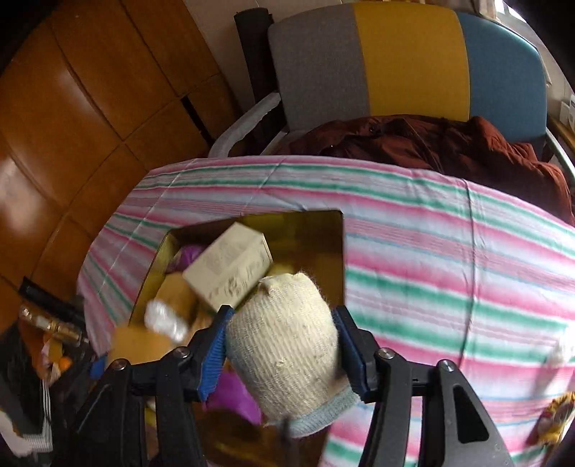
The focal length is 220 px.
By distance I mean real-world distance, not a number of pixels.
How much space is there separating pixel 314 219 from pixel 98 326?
0.504m

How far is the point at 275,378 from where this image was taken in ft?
0.265

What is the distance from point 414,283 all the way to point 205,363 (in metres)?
0.223

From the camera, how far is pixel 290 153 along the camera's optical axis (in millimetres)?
600

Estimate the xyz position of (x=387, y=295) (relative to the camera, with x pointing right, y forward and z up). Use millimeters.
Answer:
(114, 214, -47)

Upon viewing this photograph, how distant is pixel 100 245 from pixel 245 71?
1.156 m

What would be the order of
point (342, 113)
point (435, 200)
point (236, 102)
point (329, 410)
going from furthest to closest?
point (236, 102), point (342, 113), point (435, 200), point (329, 410)

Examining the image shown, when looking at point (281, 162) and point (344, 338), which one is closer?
point (344, 338)

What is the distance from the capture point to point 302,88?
701 mm

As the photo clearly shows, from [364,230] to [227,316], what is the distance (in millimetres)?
218

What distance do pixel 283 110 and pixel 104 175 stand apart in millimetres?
820

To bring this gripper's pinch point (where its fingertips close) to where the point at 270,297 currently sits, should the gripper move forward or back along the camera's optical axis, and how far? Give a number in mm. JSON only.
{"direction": "back", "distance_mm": 33}

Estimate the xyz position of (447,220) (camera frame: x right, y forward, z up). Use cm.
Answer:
(22.1, 23.2, 4.2)

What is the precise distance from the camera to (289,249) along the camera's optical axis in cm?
28.6

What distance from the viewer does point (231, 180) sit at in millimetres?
436

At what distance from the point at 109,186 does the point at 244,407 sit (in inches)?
37.70

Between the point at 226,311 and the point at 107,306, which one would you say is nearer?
the point at 226,311

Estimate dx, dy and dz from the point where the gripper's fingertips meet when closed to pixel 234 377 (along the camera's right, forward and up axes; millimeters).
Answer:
(-47, 57, -85)

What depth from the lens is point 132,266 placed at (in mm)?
410

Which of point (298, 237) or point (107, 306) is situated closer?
point (298, 237)

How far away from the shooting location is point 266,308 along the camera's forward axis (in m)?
0.093

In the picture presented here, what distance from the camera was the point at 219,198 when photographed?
0.415 m

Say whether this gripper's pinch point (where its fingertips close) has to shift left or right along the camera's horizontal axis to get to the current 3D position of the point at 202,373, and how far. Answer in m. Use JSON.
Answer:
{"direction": "left", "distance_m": 0.030}

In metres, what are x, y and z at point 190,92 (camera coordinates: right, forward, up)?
(-0.481, 0.873, 0.842)

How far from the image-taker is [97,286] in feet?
1.412

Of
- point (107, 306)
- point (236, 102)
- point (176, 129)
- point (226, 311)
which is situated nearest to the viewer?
point (226, 311)

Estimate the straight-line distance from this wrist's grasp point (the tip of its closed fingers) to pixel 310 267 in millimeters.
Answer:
139
